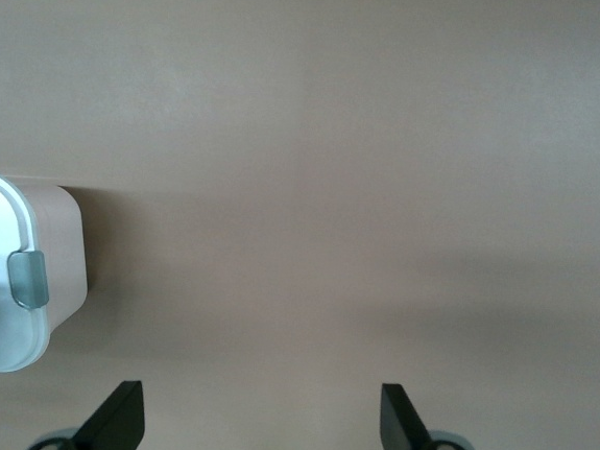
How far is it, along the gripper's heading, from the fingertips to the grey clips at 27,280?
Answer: 284 millimetres.
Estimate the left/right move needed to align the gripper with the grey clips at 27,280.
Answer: Left 282 millimetres.
